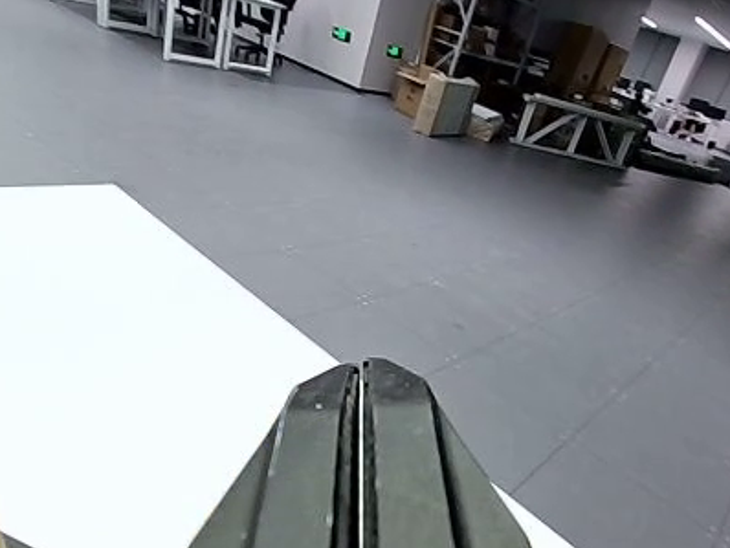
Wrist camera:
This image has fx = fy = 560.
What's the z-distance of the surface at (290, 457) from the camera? About 3 inches.
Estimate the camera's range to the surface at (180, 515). About 14 inches.
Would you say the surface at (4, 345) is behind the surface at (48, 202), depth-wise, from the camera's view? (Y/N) N.
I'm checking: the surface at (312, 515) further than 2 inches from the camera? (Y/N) Y.
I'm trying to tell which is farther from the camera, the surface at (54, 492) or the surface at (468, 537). The surface at (54, 492).
